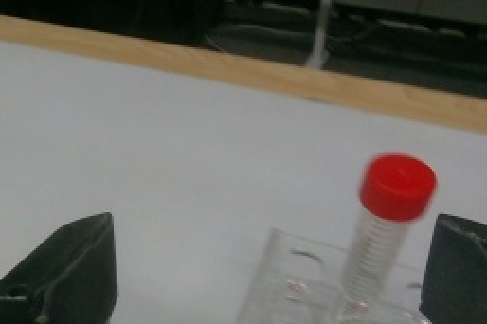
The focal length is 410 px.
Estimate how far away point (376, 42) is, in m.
1.819
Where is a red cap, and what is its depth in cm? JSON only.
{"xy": [398, 186], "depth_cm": 11.7}
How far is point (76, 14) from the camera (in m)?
1.413
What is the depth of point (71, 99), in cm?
38.3
